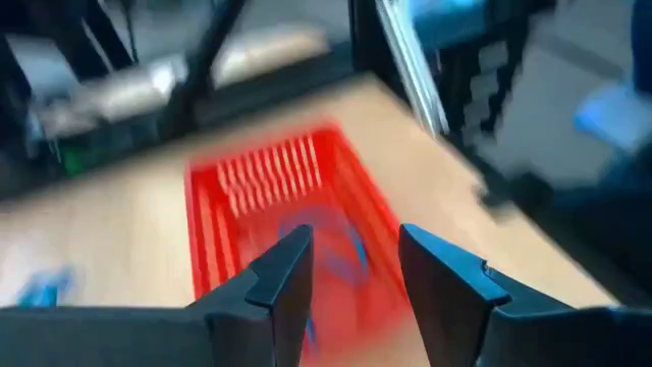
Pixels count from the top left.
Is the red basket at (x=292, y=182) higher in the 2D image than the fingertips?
Yes.
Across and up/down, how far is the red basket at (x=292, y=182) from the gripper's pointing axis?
Left by 3.9 centimeters; down by 3.2 centimeters.
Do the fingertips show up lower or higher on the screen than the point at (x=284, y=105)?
Lower.
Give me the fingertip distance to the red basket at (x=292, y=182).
16.0 centimeters.
